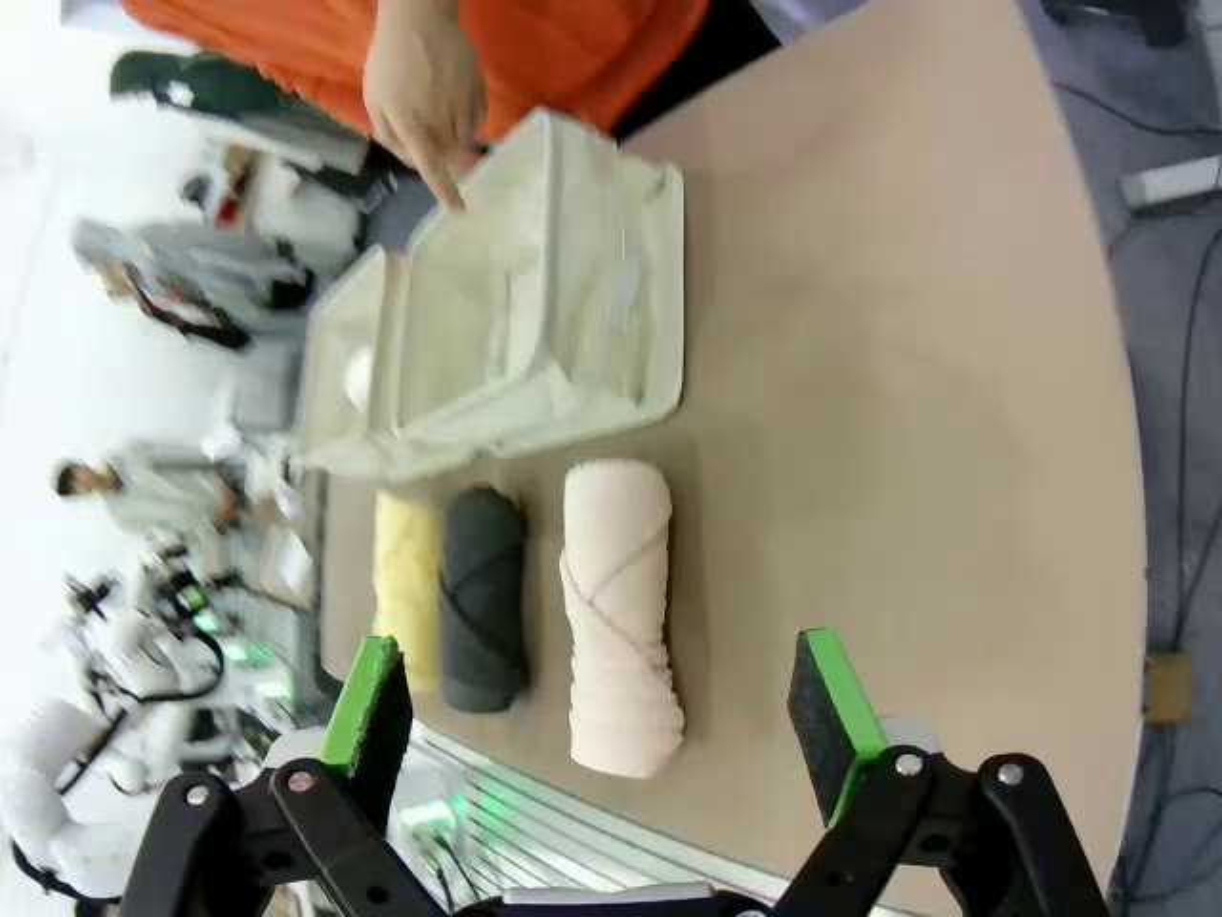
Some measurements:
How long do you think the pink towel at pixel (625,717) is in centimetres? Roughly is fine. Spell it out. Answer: twenty-two centimetres
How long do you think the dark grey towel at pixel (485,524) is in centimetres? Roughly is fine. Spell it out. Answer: twenty centimetres
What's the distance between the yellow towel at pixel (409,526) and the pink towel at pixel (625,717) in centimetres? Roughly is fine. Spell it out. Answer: thirty-nine centimetres
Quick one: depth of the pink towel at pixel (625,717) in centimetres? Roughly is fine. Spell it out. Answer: forty-four centimetres
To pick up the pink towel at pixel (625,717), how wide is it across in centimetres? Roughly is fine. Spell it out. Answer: six centimetres
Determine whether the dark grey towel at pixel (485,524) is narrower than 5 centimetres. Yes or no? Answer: no
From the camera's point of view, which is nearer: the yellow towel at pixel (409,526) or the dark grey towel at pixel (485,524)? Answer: the dark grey towel
